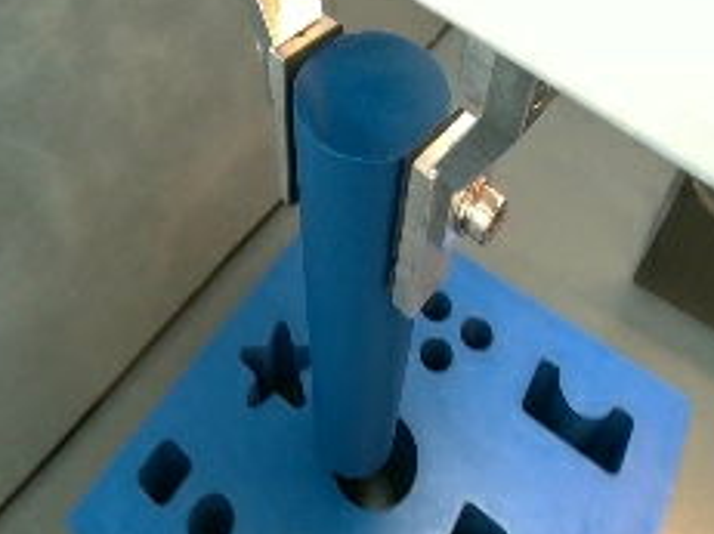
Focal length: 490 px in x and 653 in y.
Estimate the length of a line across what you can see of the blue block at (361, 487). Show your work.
Physical size: about 26.7 cm
Opposite edges: (110, 468), (662, 511)
Size in pixels = sqrt((662 - 110)^2 + (511 - 468)^2) = 554 px
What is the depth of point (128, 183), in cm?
32.6
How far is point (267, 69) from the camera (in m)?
0.133
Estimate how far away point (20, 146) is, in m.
0.289
